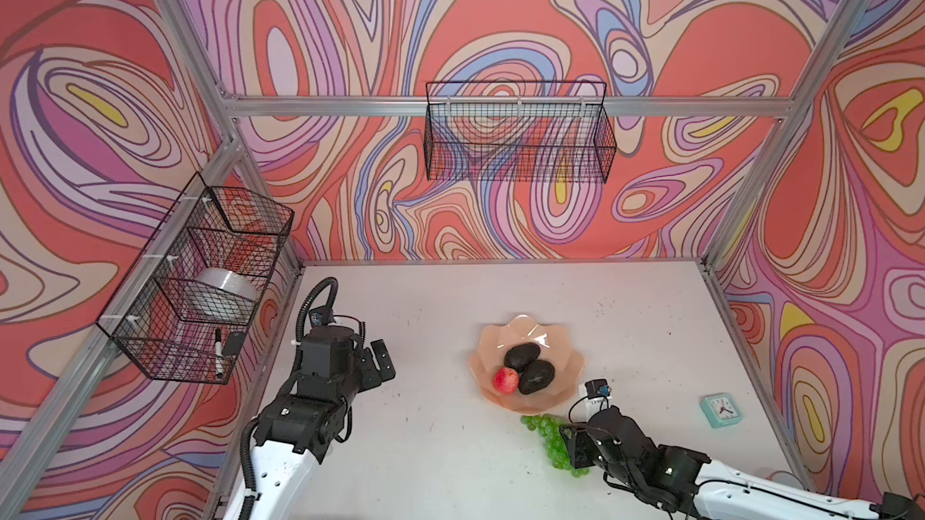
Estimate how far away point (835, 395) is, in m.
0.832
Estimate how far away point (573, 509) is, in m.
0.825
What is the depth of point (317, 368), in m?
0.549
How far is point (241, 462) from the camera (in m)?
0.461
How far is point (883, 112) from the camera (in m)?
0.737
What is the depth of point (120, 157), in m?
0.672
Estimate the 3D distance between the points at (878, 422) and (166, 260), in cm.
122.8
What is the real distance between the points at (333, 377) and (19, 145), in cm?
46.7
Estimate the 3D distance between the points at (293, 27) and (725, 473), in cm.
103.5
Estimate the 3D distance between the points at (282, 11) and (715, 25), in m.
0.812
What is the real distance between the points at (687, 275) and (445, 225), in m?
0.702
